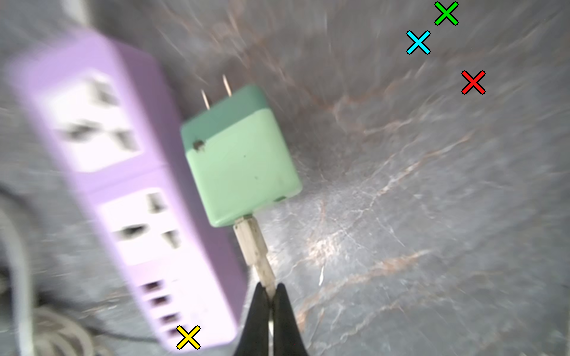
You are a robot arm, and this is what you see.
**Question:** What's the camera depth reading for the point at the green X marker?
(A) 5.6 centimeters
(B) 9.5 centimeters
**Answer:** B

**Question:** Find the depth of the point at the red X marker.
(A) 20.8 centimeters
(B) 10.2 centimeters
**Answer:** B

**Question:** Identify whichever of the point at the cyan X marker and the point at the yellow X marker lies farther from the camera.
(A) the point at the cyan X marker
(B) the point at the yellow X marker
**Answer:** B

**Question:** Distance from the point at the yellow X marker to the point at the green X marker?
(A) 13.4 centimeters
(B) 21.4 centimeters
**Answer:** B

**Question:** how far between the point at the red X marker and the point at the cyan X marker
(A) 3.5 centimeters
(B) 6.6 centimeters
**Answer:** A

